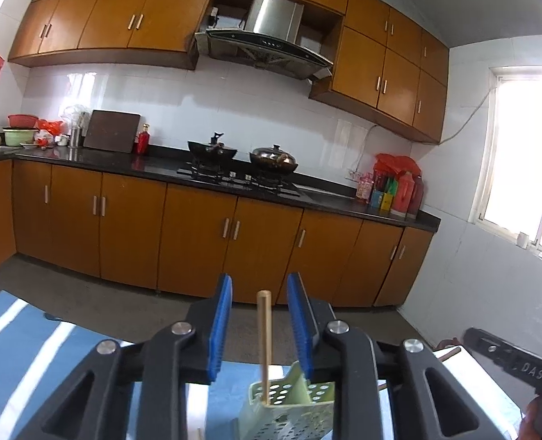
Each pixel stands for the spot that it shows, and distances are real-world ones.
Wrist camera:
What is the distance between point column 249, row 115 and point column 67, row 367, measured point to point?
1804mm
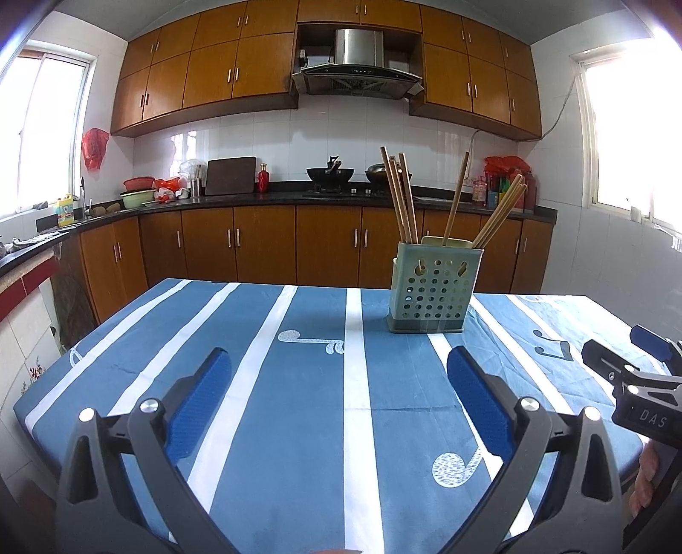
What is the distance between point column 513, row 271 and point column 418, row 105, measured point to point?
1418mm
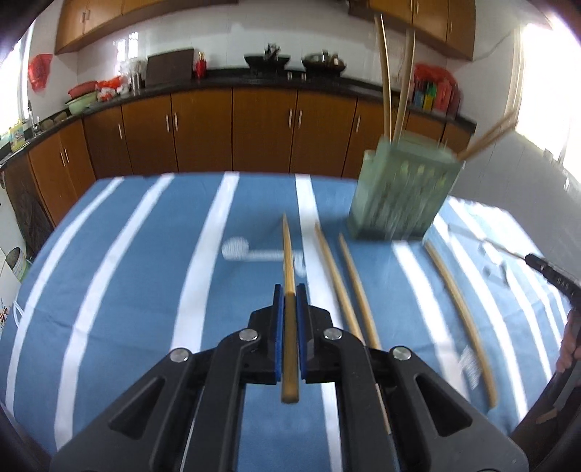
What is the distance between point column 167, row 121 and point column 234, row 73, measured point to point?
700mm
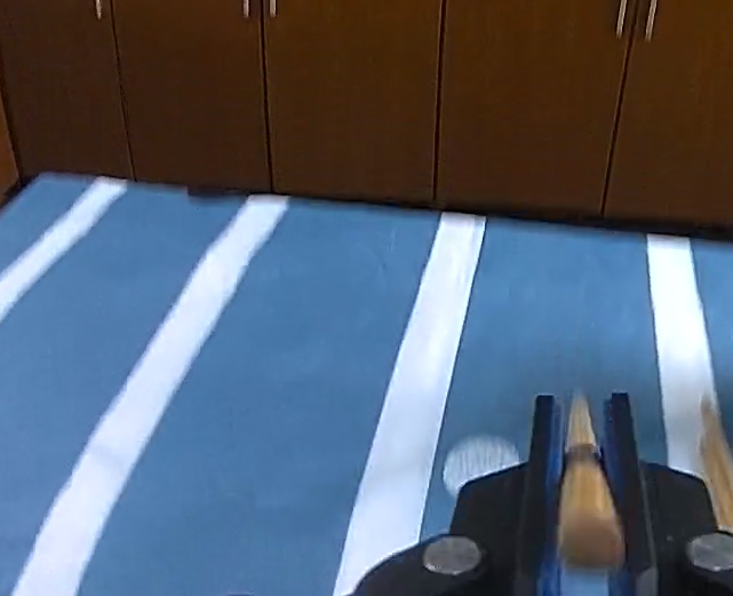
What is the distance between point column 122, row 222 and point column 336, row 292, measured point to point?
168mm
